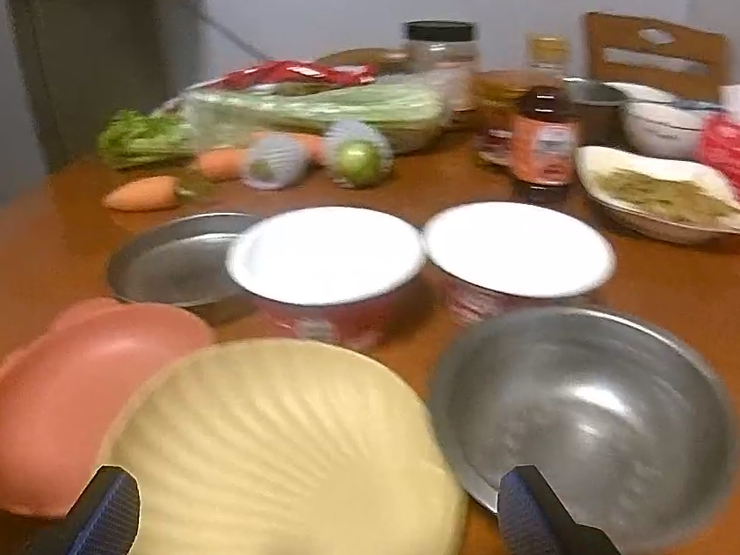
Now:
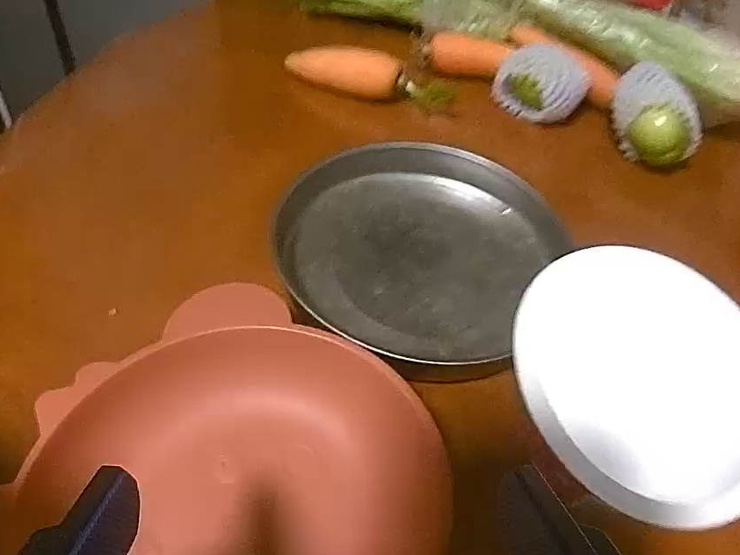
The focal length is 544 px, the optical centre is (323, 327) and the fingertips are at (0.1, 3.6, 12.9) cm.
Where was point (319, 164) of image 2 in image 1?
[129, 242]
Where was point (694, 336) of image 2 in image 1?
[355, 235]
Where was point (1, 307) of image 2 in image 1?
out of view
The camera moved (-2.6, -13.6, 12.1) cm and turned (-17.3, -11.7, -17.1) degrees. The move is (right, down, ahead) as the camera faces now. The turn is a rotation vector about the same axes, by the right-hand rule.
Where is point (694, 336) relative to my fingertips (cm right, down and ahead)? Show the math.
Match in image 1: (355, 235)
Lens distortion: significant, but it mostly cancels in the depth
With the camera's turn undone = (355, 235) rotated by (17.3, 11.7, 17.1) degrees = (535, 80)
Shift in y = 80 − 336 = -256 px
Pixels from centre = 80 − 327 = -247 px
Depth = (focal length × move down − pixels from centre × move ahead) ÷ shift = (544 × (-13.6) − (-247) × 12.1) ÷ (-256) = (-7398.4 − (-2988.7)) ÷ (-256) = -4409.7 ÷ (-256) = 17.2 cm
Right of the camera ≈ 14.1 cm
Down from the camera ≈ 0.3 cm
Offset = (right, down, depth) − fingertips = (14.1, 0.3, 17.2) − (0.1, 3.6, 12.9) = (14.0, -3.3, 4.3) cm
Would closing now pinch that exact spot? no
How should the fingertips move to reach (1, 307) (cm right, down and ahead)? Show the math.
Match in image 1: out of view, so can't triangulate
Depth ≈ 24.1 cm
Right of the camera ≈ -16.4 cm
Down from the camera ≈ -1.0 cm
Offset = (right, down, depth) − fingertips = (-16.4, -1.0, 24.1) − (0.1, 3.6, 12.9) = (-16.5, -4.6, 11.2) cm
Would closing now pinch that exact spot? no
